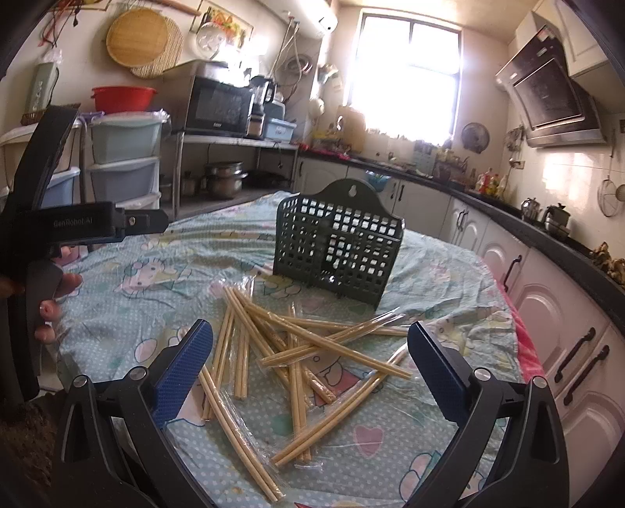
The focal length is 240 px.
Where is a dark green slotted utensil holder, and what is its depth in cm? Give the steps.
Location: (336, 250)
Opposite edges: (276, 213), (397, 255)
Apparent size = √((397 − 276)² + (255 − 213)²) = 128 px
Physical size ≈ 17.6 cm
Distance from the camera = focal length × physical size / apparent size = 240 × 17.6 / 128 = 33.0 cm
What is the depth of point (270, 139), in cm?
150.8
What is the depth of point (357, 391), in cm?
19.3
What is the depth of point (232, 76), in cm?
126.8
